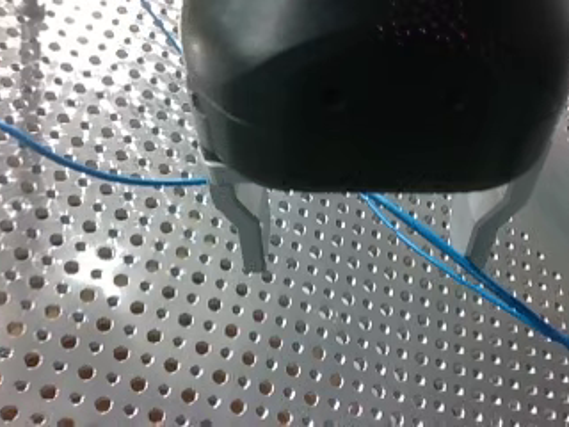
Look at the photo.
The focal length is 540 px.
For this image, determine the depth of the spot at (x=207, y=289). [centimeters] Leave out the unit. 34.0
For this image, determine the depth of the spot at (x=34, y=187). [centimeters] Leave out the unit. 34.5
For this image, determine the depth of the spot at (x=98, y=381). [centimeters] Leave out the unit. 30.1
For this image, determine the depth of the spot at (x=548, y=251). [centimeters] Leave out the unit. 42.7
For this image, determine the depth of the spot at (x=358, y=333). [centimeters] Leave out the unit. 35.1
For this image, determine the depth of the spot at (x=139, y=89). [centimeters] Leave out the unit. 40.0
